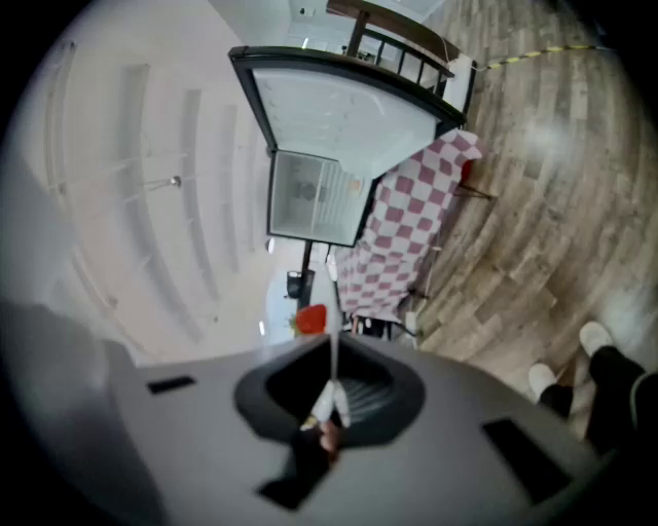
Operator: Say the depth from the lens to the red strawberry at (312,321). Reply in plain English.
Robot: Roughly 5.7 inches.
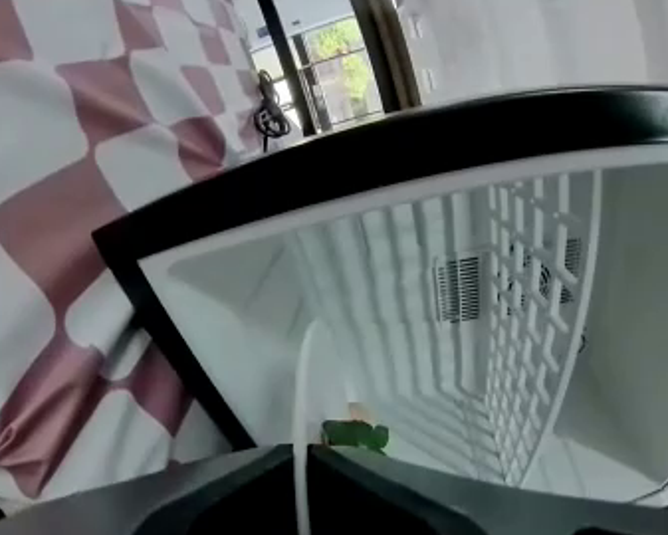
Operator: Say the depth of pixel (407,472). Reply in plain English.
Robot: Roughly 2.9 inches.
